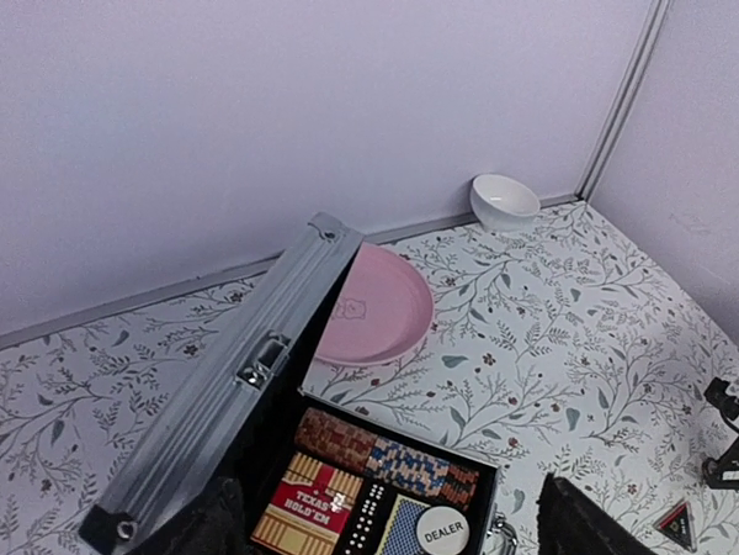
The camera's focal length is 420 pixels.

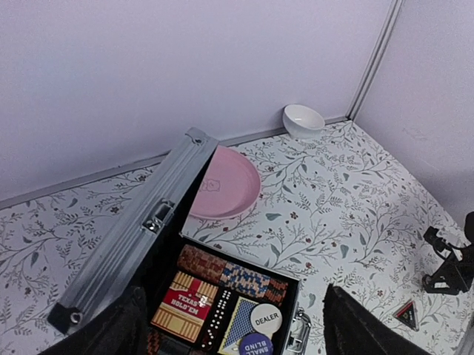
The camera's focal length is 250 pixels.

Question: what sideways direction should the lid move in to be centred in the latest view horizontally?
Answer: right

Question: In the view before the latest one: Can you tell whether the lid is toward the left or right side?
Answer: left

